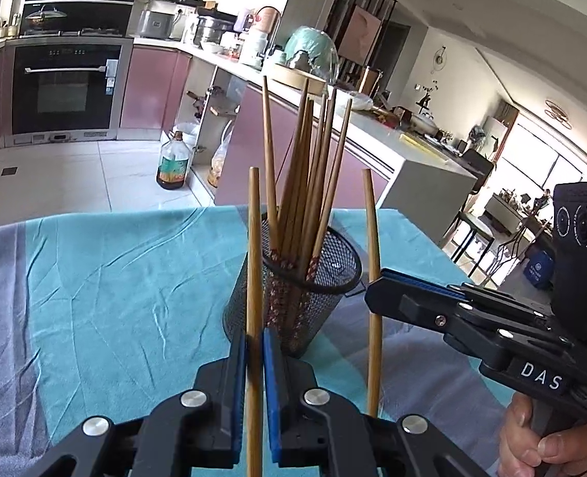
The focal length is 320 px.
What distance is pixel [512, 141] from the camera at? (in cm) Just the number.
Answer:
453.3
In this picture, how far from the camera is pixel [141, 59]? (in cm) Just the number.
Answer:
173.0
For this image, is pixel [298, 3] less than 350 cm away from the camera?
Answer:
Yes.
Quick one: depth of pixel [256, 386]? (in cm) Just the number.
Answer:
11.3
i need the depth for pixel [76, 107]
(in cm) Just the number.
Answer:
166.1
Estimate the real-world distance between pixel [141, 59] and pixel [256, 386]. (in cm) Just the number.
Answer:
229.1
